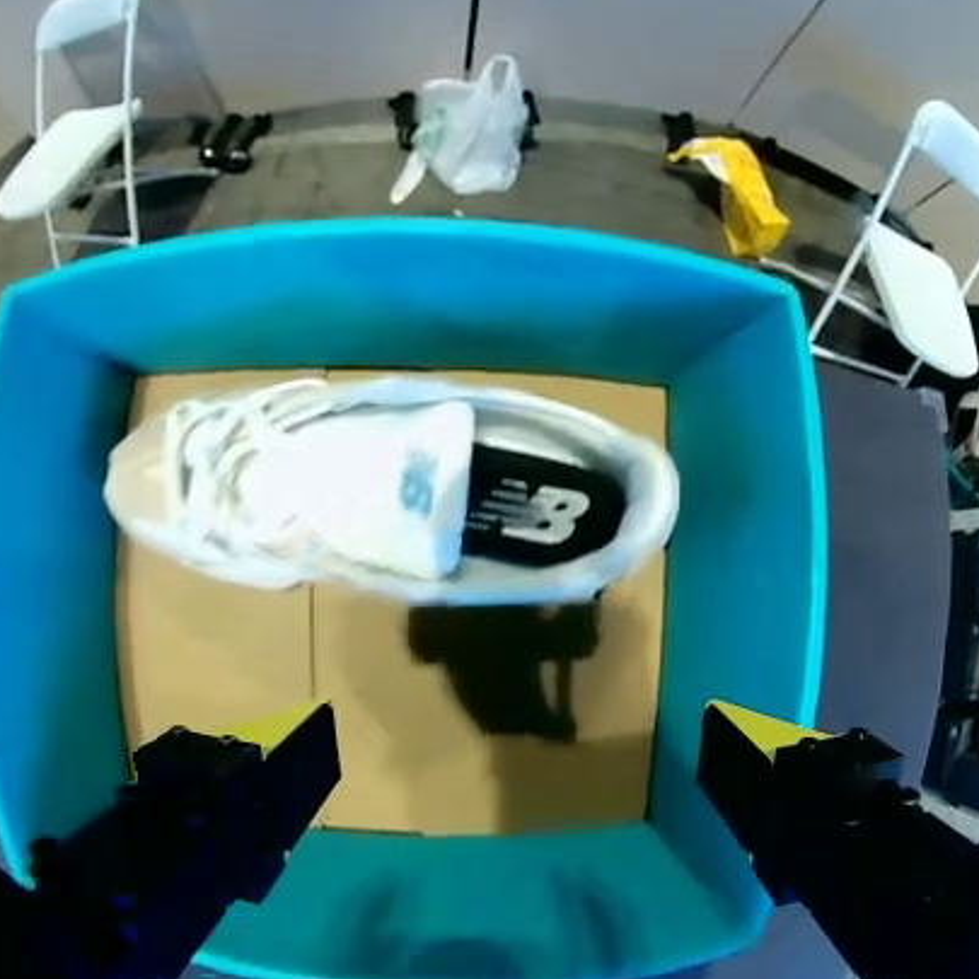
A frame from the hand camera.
| the shoe located at 402,487 grasp width (centimetres) | 7.9 |
| the shoe located at 402,487 vs the black insole farther | black insole |
